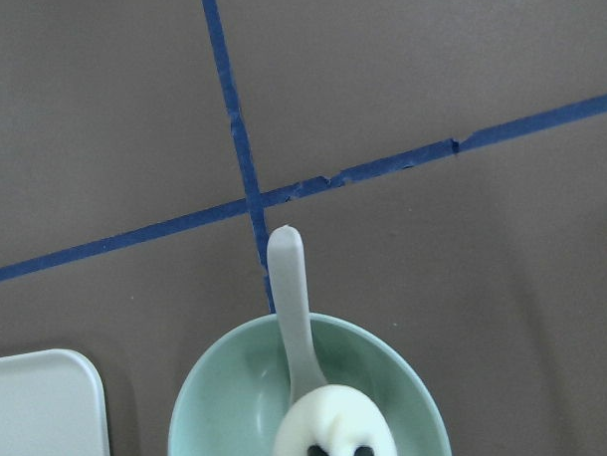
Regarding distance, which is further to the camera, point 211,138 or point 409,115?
point 211,138

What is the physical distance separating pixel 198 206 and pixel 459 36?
194 millimetres

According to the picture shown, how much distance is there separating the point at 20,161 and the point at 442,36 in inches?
12.40

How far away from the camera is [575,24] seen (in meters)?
0.259

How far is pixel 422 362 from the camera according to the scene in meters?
0.260

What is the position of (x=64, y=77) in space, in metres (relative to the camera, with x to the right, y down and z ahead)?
(-0.182, -0.114, 0.347)

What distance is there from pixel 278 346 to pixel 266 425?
2.09 inches

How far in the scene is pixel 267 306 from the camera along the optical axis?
287mm

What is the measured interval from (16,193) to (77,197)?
5.6 centimetres

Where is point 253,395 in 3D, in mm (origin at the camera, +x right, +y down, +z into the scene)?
(-29, 96, 263)

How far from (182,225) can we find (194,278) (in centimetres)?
3.7

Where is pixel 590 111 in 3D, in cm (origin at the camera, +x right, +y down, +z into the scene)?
(15.7, -6.4, 25.2)

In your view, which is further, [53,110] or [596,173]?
[53,110]

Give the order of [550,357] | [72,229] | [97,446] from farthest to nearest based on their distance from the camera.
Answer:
[72,229], [97,446], [550,357]

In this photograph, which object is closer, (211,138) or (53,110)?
(211,138)

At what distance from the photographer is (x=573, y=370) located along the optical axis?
0.241 m

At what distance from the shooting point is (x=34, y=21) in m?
0.361

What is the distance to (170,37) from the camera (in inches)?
12.85

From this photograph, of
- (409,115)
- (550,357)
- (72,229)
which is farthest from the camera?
(72,229)

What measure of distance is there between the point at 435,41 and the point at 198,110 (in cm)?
15.9

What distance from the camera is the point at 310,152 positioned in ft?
0.952

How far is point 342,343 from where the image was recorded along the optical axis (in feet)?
0.765

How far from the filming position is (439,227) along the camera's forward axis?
0.266 meters
